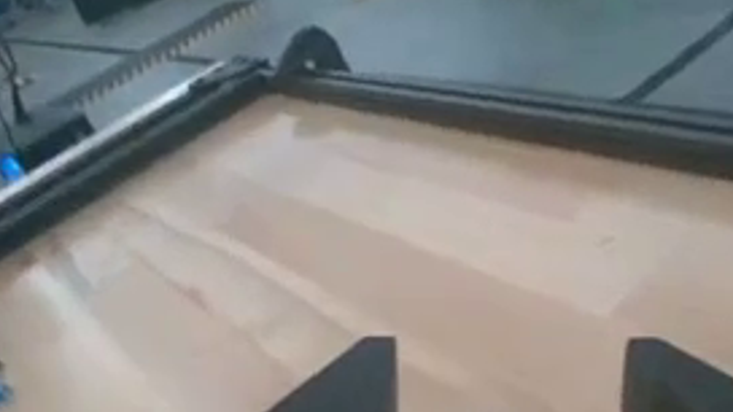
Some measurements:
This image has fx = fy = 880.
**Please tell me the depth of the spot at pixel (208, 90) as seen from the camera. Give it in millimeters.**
Maybe 811 mm.

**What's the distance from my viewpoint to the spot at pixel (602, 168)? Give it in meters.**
Estimated at 0.443 m.

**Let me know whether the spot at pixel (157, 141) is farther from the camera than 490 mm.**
Yes.

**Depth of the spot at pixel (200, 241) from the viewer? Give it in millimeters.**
Somewhere near 574 mm.

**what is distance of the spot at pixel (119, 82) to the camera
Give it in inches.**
The depth is 170.4 in.

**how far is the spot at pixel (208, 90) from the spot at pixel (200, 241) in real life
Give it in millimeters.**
Just about 271 mm.

